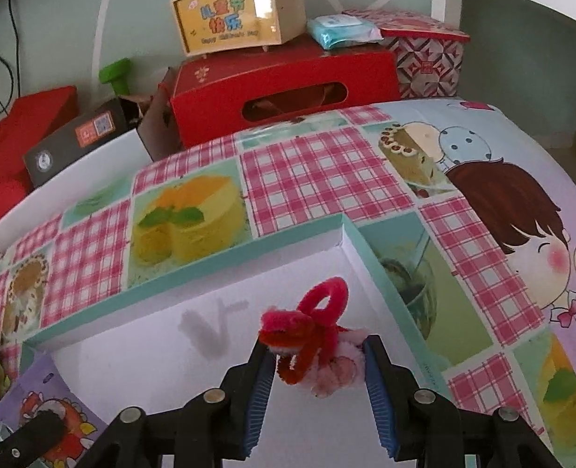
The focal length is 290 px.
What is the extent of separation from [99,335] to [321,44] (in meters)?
0.46

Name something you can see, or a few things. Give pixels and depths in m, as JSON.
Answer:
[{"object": "red carton", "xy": [282, 86], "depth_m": 0.358}]

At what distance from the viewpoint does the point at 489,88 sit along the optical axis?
0.63 metres

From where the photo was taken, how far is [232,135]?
1.006ft

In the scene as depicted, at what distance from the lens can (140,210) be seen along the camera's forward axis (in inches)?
10.07

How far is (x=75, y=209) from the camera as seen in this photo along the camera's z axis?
286mm

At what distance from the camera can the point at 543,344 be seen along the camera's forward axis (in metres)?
0.12

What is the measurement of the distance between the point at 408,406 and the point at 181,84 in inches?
17.68

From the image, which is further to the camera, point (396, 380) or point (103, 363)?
point (103, 363)

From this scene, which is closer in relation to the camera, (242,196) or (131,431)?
(131,431)

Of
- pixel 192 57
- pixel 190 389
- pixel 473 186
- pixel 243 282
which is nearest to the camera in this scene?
pixel 190 389

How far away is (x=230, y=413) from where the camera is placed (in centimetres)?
6.9

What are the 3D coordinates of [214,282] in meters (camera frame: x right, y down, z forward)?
(-0.049, 0.031, 0.183)

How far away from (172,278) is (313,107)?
310 millimetres

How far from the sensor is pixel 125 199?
0.27 m

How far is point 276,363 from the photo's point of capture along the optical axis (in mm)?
107

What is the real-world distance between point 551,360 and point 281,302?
18.5 centimetres

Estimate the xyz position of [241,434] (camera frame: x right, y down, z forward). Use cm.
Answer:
(-1.4, 5.2, 6.2)
